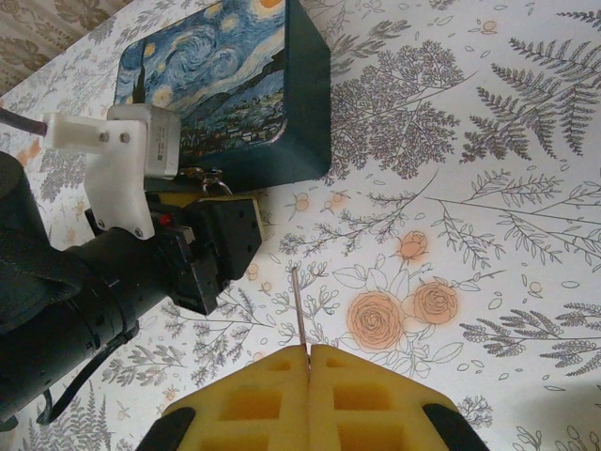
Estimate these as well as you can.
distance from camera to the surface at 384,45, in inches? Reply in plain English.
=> The surface at 384,45 appears at a camera distance of 11.4 in.
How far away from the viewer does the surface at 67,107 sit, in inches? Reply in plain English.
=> From the lens, the surface at 67,107 is about 19.7 in away.
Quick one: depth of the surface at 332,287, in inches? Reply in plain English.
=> The depth of the surface at 332,287 is 10.5 in.
